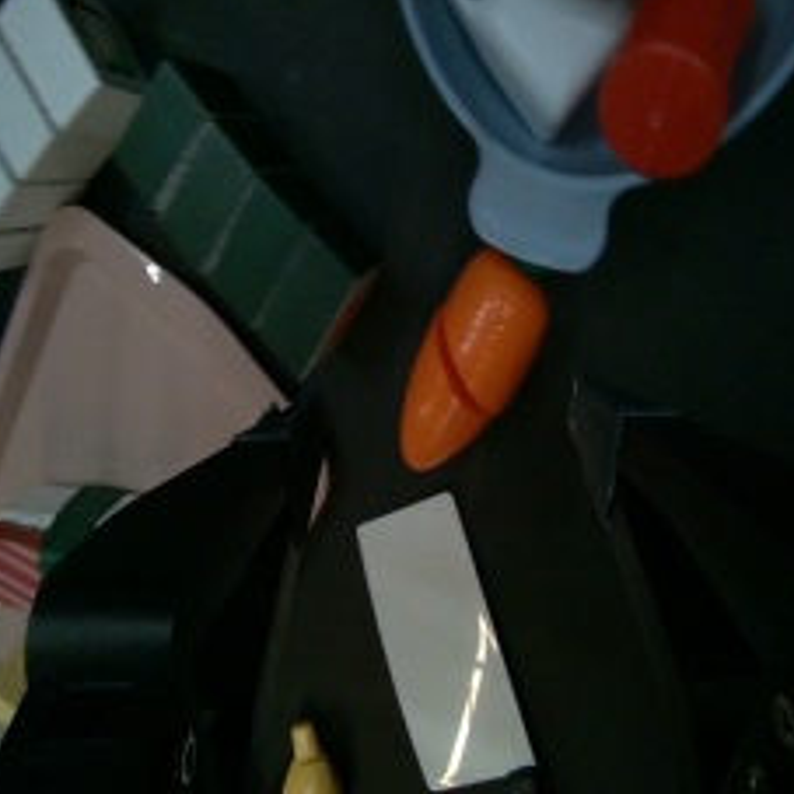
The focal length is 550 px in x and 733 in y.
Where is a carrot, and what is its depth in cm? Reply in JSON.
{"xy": [470, 365], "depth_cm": 19.5}
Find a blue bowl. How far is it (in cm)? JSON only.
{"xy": [575, 162], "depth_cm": 16.8}
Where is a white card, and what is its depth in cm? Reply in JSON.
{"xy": [438, 638], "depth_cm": 24.5}
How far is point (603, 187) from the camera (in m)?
0.154
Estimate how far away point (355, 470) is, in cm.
24.3
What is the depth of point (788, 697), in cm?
7.3
